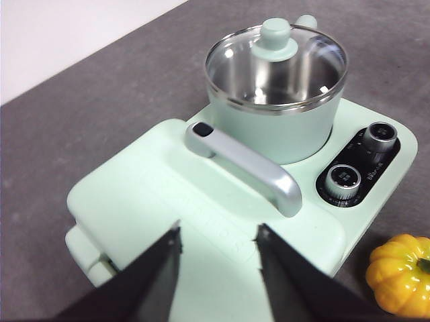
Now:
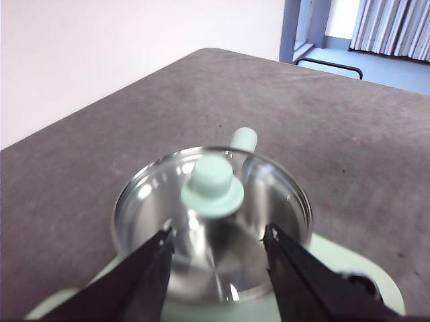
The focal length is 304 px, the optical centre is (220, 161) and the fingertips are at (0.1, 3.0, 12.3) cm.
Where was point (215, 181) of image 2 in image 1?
[277, 33]
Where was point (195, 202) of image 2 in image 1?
[261, 53]
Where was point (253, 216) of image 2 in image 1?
[299, 85]
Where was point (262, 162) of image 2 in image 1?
[316, 36]
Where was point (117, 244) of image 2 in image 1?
[209, 92]
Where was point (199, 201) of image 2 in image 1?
[264, 51]
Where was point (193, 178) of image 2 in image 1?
[262, 33]
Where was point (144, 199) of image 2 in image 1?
[229, 59]
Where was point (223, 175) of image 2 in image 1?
[283, 30]
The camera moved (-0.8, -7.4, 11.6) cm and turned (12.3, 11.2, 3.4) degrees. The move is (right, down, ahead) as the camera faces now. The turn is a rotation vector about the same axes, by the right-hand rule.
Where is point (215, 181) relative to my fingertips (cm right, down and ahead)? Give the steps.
Match in image 1: (277, 33)
Lens distortion: small
Corrected for the turn = (277, 33) rotated by (-12.3, -11.2, -3.4) degrees = (210, 105)
Parallax in y = 105 − 181 = -76 px
Pixels from centre = 105 − 161 = -56 px
Depth = (focal length × move down − pixels from centre × move ahead) / parallax = (304 × (-7.4) − (-56) × 11.6) / (-76) = (-2249.6 − (-649.6)) / (-76) = -1600 / (-76) = 21.1 cm
Right of the camera = (x − centre x) × depth / focal length = (215 − 220) × 21.1 / 304 = -0.3 cm
Down from the camera = (y − centre y) × depth / focal length = (181 − 161) × 21.1 / 304 = 1.4 cm
Offset = (right, down, depth) − fingertips = (-0.3, 1.4, 21.1) − (0.1, 3.0, 12.3) = (-0.4, -1.6, 8.8) cm
Would the fingertips close on that exact spot? no
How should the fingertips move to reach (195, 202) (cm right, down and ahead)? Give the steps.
Match in image 1: (261, 53)
Lens distortion: small
Corrected for the turn = (261, 53) rotated by (-12.3, -11.2, -3.4) degrees = (196, 122)
Parallax in y = 122 − 202 = -80 px
Pixels from centre = 122 − 161 = -39 px
Depth = (focal length × move down − pixels from centre × move ahead) / parallax = (304 × (-7.4) − (-39) × 11.6) / (-80) = (-2249.6 − (-452.4)) / (-80) = -1797.2 / (-80) = 22.5 cm
Right of the camera = (x − centre x) × depth / focal length = (195 − 220) × 22.5 / 304 = -1.9 cm
Down from the camera = (y − centre y) × depth / focal length = (202 − 161) × 22.5 / 304 = 3.0 cm
Offset = (right, down, depth) − fingertips = (-1.9, 3.0, 22.5) − (0.1, 3.0, 12.3) = (-2.0, 0.0, 10.2) cm
Would the fingertips close on that exact spot? no
